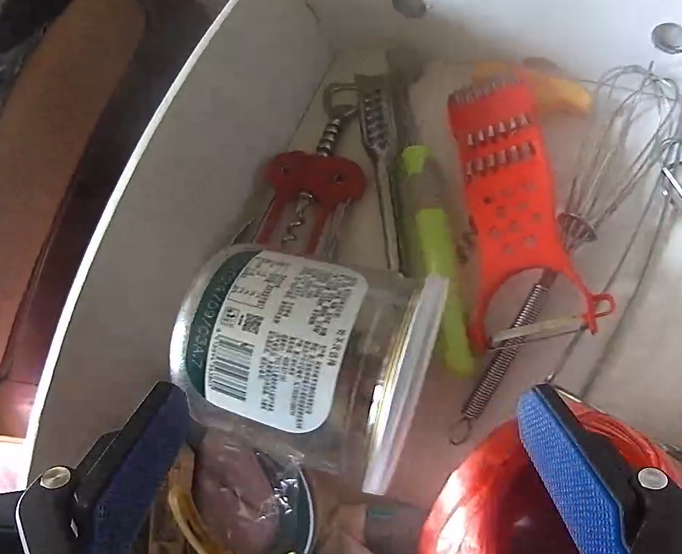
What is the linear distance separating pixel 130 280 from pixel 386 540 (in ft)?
0.586

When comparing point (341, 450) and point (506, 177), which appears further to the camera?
point (506, 177)

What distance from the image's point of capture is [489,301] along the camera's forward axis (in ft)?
0.626

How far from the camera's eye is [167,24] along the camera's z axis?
2.146ft

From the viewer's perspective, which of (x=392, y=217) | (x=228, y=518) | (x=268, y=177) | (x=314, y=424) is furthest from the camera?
(x=268, y=177)

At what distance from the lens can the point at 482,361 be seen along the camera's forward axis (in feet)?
0.648

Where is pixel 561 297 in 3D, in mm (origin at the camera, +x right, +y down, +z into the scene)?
(105, 10, 192)

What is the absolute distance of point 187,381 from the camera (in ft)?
0.484

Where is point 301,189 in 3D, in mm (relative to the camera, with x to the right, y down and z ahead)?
(-23, -50, 250)

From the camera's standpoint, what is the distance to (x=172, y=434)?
3.82 inches

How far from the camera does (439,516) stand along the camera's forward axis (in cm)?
11.3

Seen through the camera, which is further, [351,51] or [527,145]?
[351,51]

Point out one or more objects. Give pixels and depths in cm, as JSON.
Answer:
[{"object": "crowded white box", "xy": [132, 185], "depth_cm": 19.3}]

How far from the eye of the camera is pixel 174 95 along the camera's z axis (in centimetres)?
19.8

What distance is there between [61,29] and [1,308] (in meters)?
0.466

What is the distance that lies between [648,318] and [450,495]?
136mm

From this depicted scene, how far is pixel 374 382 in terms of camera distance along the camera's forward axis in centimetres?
13.1
